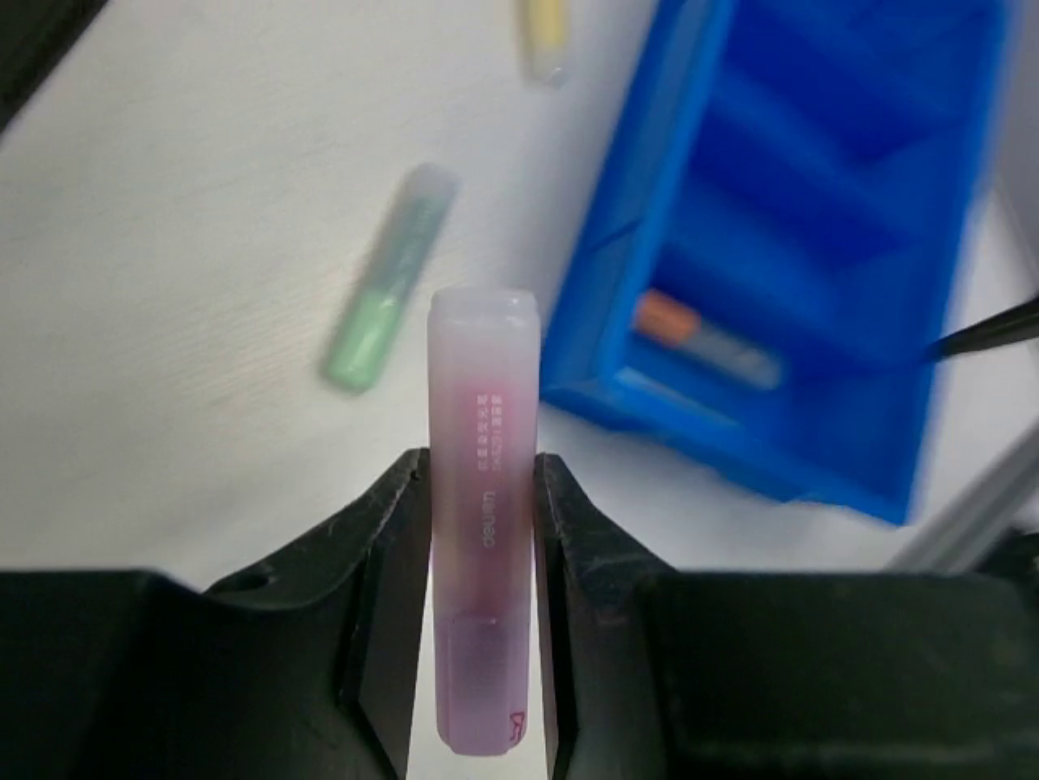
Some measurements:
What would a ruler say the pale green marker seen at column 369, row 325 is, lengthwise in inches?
approximately 4.9 inches

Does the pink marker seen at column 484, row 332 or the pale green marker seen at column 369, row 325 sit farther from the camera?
the pale green marker

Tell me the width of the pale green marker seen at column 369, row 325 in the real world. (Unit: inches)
approximately 0.9 inches

